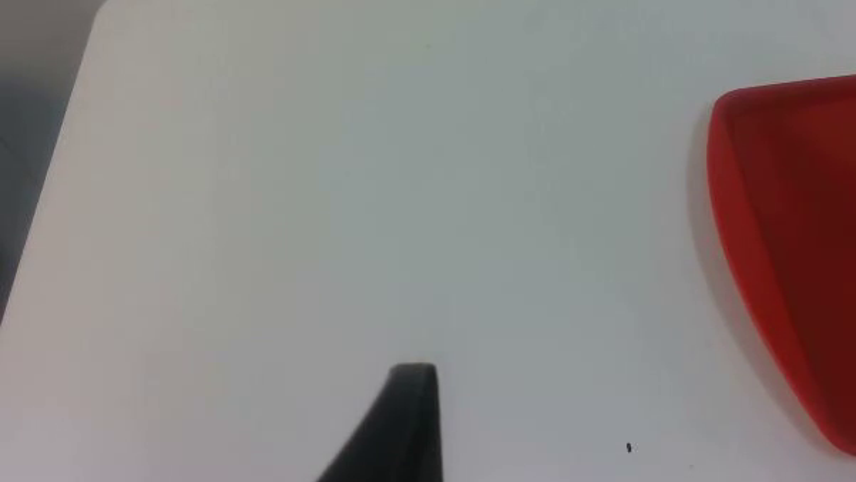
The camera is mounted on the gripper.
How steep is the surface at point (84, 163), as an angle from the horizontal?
0°
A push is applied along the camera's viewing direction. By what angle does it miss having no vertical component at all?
55°
